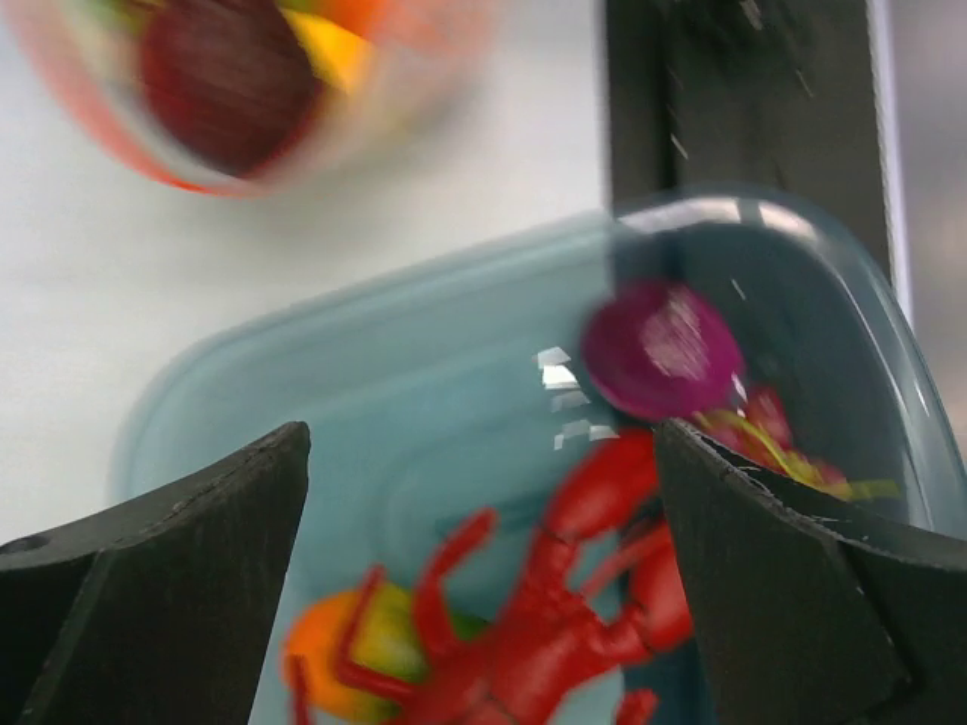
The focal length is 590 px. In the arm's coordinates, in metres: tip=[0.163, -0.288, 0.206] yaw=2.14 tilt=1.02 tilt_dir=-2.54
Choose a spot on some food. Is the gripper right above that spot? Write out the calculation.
Food: pixel (387, 648)
Going straight down, the gripper lands at: (502, 444)
Gap right in the image ≈ -0.052 m
Gap up in the image ≈ -0.095 m
Image right, in the arm's axes = (cos(yaw), sin(yaw)) = (cos(2.14), sin(2.14)) = (-0.539, 0.842)
Image up, in the arm's axes = (-sin(yaw), cos(yaw)) = (-0.842, -0.539)
Move = gap right × image right + gap up × image up = -0.052 × (-0.539, 0.842) + (-0.095) × (-0.842, -0.539) = (0.108, 0.007) m
Goal = tip + move = (0.163, -0.288) + (0.108, 0.007) = (0.271, -0.281) m
Distance to move = √(0.108² + 0.007²) = 0.108 m
Lined up (within 0.02 m)? 0.108 ≥ 0.02, so no
